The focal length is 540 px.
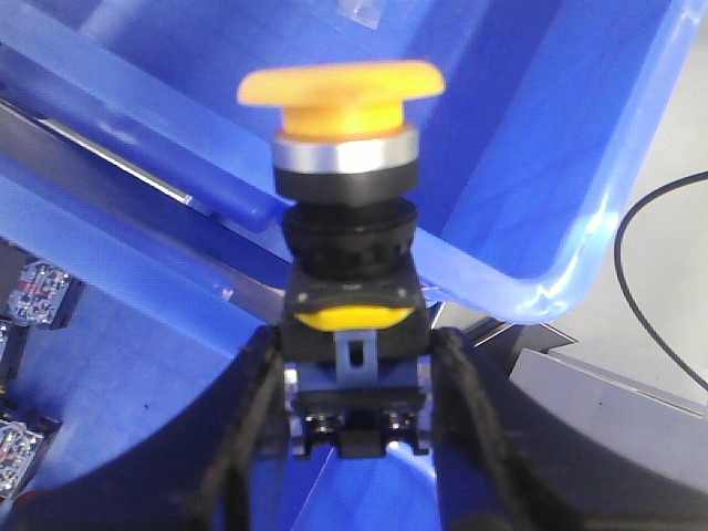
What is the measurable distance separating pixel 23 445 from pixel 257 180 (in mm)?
199

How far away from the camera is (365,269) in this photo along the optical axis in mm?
104

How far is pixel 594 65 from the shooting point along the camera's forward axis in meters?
0.271

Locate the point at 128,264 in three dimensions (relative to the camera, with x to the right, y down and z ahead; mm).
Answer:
(-68, 6, 166)

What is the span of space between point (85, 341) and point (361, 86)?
26.7 centimetres

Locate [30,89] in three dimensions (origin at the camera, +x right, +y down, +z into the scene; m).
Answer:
(-0.108, -0.052, 0.184)

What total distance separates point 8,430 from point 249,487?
247 millimetres

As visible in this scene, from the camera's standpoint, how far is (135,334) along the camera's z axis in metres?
0.306

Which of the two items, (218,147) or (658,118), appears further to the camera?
(658,118)

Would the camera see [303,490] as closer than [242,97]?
No

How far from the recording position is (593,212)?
7.87 inches

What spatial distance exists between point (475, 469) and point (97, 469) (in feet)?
0.176

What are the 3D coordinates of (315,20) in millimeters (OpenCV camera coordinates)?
(-26, -146, 360)

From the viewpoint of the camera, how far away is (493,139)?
38.1 centimetres

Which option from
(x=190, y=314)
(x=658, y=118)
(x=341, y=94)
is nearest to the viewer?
(x=341, y=94)

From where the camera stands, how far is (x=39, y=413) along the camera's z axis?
0.289m

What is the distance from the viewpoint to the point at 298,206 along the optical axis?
0.105 metres

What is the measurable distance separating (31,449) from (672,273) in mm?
1274

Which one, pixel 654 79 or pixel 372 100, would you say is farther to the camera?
pixel 654 79

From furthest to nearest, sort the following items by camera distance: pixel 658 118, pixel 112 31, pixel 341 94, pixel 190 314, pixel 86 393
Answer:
pixel 112 31 → pixel 86 393 → pixel 658 118 → pixel 190 314 → pixel 341 94

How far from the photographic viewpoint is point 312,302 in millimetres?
102

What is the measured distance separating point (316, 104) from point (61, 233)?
0.107m

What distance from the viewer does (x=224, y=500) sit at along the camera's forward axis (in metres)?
0.067
